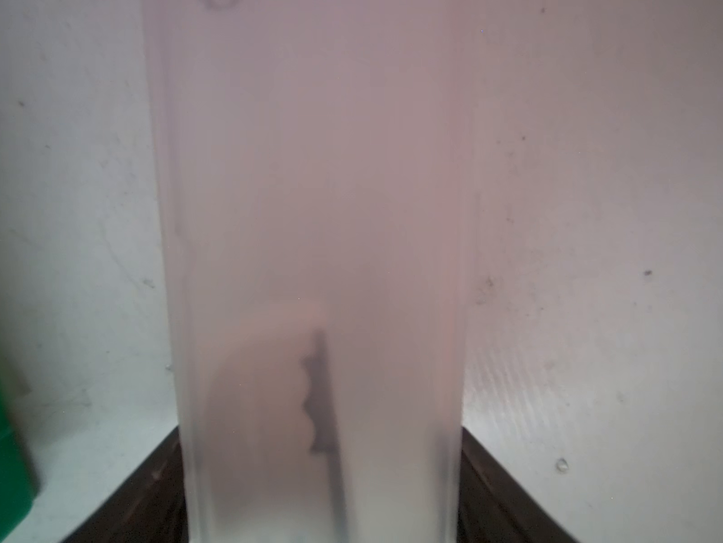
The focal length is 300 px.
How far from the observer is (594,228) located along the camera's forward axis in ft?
0.384

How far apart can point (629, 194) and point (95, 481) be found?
0.725 feet

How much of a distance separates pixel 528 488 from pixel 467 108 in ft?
0.448

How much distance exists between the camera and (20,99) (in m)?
0.087

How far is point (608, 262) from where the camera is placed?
0.119 meters

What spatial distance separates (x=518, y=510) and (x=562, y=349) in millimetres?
68

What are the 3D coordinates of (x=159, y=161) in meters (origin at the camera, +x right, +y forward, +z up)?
(-0.067, 0.094, 0.034)

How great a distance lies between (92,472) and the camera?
10.6 cm

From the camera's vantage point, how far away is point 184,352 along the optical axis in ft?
0.332

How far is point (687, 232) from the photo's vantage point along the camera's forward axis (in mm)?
120

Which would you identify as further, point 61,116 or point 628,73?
point 628,73

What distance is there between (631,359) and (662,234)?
43 mm

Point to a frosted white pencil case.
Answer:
(311, 188)

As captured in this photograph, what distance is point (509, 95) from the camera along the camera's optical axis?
110 millimetres

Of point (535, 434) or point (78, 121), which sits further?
point (535, 434)

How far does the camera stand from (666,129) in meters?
0.116

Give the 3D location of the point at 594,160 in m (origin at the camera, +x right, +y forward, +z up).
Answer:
(0.080, 0.115, 0.036)
